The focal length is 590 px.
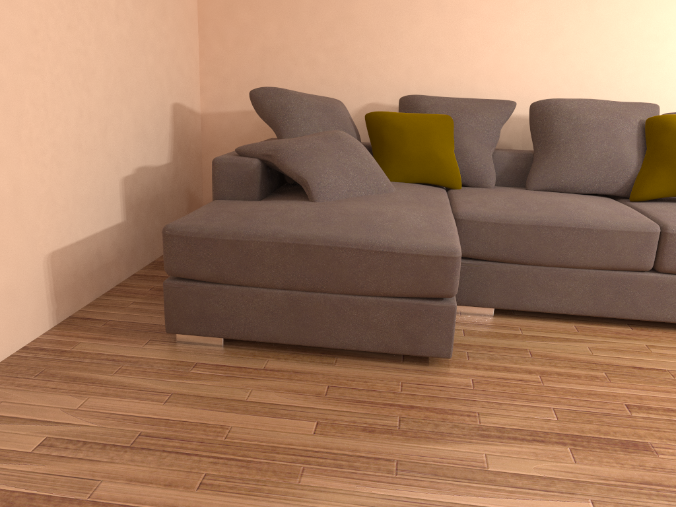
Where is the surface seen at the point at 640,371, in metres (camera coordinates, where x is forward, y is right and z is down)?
(2.53, 1.31, 0.51)

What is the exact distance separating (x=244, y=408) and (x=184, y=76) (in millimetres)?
2750

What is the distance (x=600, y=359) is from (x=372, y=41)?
2.65 metres

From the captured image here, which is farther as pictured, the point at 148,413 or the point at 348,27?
the point at 348,27

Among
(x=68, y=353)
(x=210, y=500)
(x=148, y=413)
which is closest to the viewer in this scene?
(x=210, y=500)

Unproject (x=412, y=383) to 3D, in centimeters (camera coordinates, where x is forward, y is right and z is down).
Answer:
(236, 30, 52)

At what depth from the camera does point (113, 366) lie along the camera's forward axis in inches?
94.7

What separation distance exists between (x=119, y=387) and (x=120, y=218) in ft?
4.44

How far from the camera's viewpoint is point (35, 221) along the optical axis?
8.43 feet

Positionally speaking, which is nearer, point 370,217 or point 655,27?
point 370,217

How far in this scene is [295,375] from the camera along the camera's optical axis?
2.38 metres

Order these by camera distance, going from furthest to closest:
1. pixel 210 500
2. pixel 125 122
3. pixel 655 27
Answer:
pixel 655 27 → pixel 125 122 → pixel 210 500

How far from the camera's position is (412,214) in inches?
107

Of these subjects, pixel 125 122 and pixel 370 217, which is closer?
pixel 370 217

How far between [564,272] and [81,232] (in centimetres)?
243

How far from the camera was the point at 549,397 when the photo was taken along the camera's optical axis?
7.52 feet

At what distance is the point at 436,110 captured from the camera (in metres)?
3.80

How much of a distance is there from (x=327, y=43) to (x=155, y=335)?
8.23 ft

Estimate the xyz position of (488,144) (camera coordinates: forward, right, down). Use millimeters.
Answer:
(3699, 953, -686)

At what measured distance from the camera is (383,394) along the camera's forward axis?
2.27m

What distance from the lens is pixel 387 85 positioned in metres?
4.20

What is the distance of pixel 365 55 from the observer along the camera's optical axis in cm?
417

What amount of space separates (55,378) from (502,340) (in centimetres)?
196
